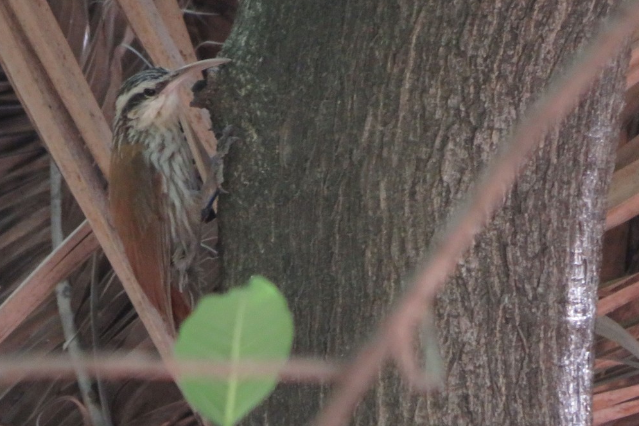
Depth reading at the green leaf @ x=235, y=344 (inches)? 21.7 inches
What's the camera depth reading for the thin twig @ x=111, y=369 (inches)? 22.0 inches
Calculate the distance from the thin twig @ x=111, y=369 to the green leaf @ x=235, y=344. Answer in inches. 2.2 inches
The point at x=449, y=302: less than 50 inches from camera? Yes
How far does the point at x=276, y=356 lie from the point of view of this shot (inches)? 21.6 inches
